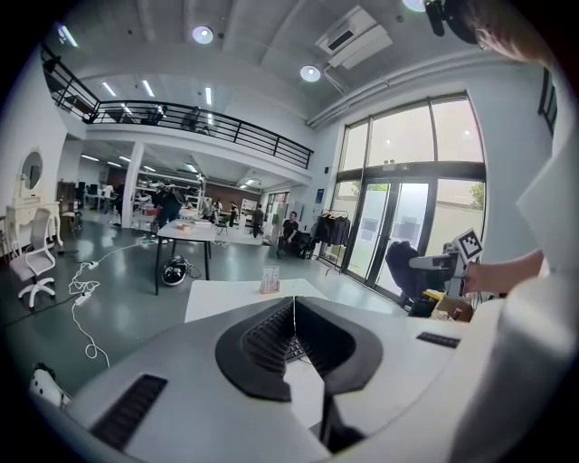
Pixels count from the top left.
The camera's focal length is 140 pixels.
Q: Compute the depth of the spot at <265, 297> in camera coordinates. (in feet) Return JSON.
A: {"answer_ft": 2.1}
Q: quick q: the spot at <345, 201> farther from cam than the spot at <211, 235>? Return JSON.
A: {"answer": true}
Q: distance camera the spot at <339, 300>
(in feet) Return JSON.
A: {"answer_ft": 6.7}
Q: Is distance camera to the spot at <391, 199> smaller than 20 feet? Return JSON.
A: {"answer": true}
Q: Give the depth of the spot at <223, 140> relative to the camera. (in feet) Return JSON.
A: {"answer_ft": 10.1}
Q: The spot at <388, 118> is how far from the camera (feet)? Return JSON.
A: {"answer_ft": 8.4}
